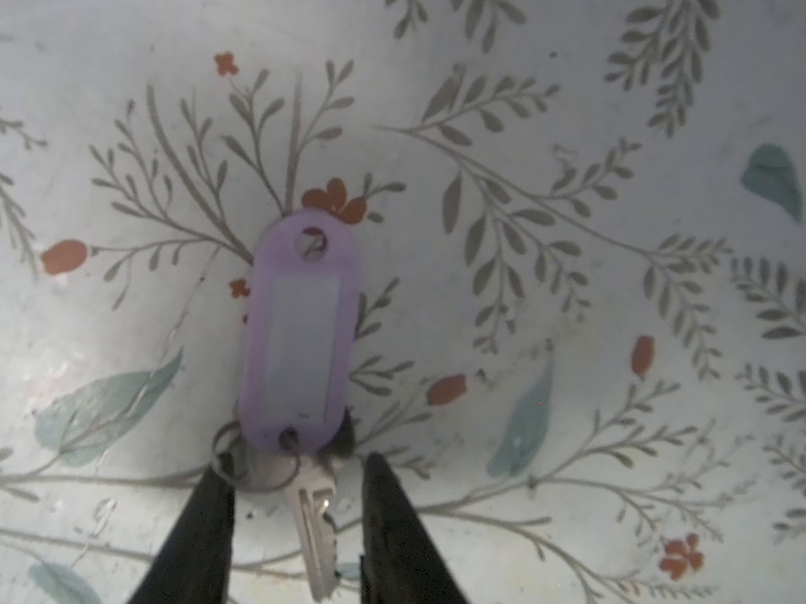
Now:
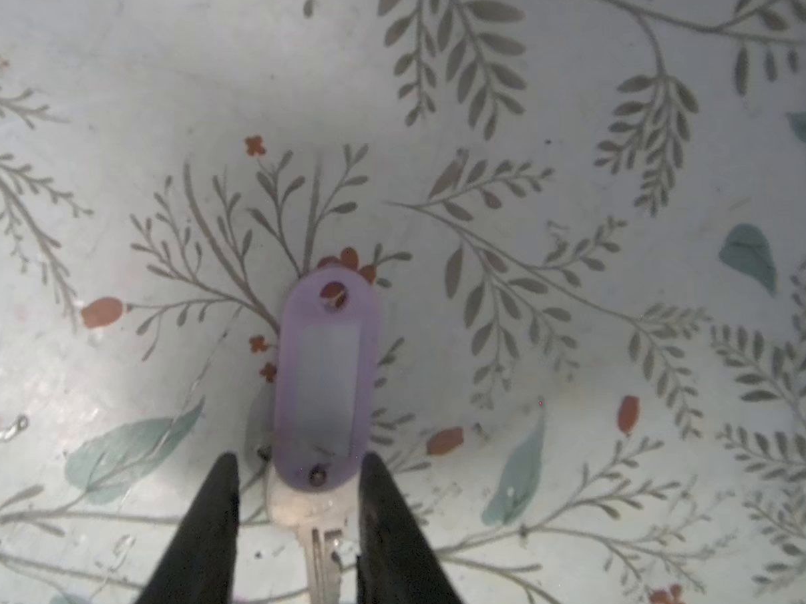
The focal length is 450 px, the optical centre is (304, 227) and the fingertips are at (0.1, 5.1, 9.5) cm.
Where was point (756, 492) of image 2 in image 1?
[777, 435]
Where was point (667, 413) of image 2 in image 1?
[684, 354]
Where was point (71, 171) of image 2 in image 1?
[19, 97]
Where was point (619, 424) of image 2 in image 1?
[633, 366]
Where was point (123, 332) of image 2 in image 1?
[89, 278]
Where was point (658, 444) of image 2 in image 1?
[674, 387]
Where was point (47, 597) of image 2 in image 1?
[25, 566]
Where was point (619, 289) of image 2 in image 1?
[632, 220]
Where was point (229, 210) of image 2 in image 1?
[200, 138]
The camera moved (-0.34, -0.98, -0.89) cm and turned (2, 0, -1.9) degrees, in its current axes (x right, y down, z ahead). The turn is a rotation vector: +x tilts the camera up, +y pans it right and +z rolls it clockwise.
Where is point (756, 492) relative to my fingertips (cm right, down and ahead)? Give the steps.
Same point in image 1: (777, 435)
Lens distortion: small
Corrected for the turn = (777, 435) rotated by (-2, 0, 1.9) degrees = (778, 470)
Disparity in x = 778 - 756 = 22 px
Pixels from centre = 778 - 304 = 474 px
Depth = (focal length * move right - pixels from centre * move ahead) / disparity = (450 * (-0.34) - 474 * (-0.89)) / 22 = (-153 - (-421.86)) / 22 = 268.86 / 22 = 12.2 cm
Right of the camera ~ 12.3 cm
Down from the camera ~ 6.7 cm
Offset = (right, down, depth) - fingertips = (12.3, 6.7, 12.2) - (0.1, 5.1, 9.5) = (12.2, 1.6, 2.7) cm
If I closed now, would that point be between the fingertips? no
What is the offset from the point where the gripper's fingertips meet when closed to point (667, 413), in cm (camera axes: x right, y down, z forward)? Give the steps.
Same point in image 1: (684, 354)
Lens distortion: small, but non-square pixels can throw off triangulation
Depth ~ 11.9 cm
Right of the camera ~ 9.7 cm
Down from the camera ~ 4.6 cm
Offset = (right, down, depth) - fingertips = (9.7, 4.6, 11.9) - (0.1, 5.1, 9.5) = (9.6, -0.5, 2.4) cm
If I closed now, would that point be between the fingertips? no
